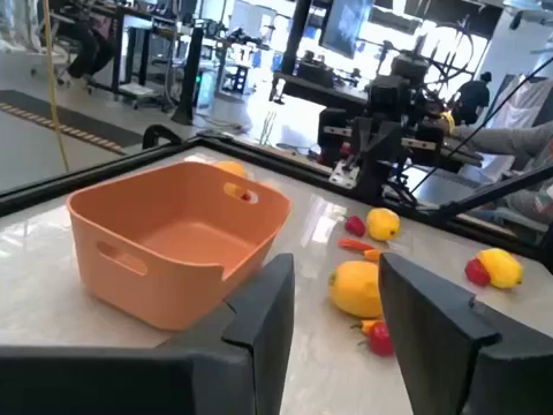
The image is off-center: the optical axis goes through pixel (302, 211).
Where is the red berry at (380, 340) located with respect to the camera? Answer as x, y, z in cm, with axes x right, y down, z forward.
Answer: (7.3, 12.1, 34.6)
